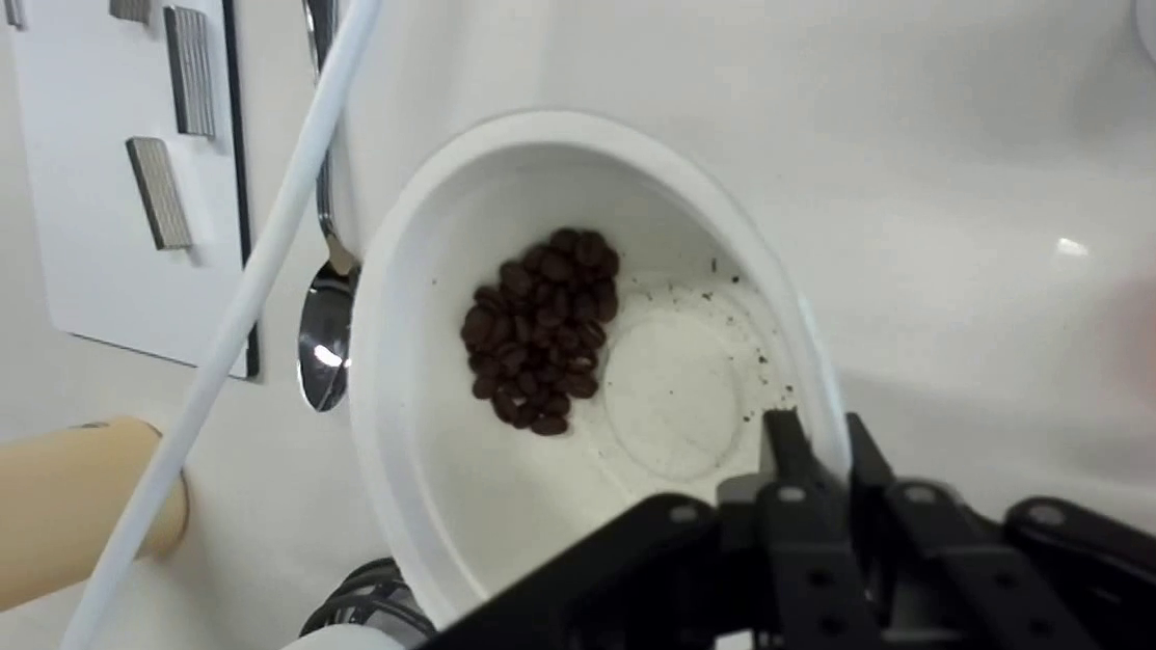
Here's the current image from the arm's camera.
Input: What's the minimum gripper opening that fits around the beans? (in cm)
Output: approximately 4.0 centimetres
Input: i need the depth for the beans
(in cm)
Output: approximately 20.8 centimetres
